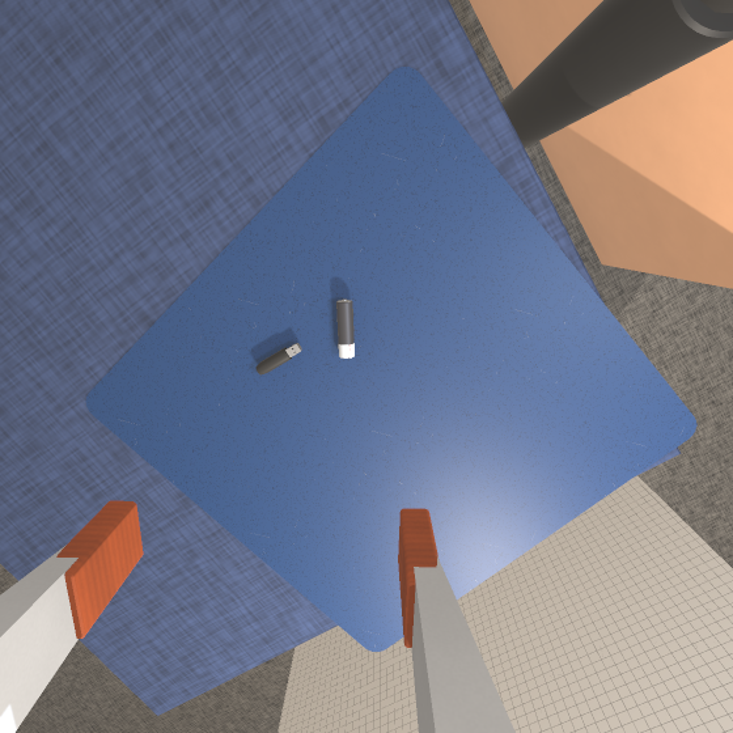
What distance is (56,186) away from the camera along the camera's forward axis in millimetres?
391

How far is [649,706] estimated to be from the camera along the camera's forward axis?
0.485m

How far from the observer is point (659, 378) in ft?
1.393

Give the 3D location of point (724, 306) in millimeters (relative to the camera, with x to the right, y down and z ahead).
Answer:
(822, -137, 1067)

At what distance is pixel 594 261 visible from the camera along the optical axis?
1.046 meters

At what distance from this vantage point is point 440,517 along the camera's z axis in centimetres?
47.4

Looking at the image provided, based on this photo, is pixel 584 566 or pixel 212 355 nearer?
pixel 212 355

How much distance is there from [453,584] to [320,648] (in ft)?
1.556

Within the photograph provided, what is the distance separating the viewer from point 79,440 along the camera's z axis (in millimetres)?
461

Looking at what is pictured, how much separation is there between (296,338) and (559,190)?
833 millimetres

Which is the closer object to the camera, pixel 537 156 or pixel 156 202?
pixel 156 202

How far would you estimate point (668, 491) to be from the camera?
1211 mm

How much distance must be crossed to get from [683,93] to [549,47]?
0.292 metres

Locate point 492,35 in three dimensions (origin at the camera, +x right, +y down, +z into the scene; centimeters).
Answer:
(24.5, -64.0, 90.0)

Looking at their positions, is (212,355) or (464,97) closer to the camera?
(464,97)

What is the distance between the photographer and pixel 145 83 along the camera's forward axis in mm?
366

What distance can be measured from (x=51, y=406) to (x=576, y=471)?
1.688 feet
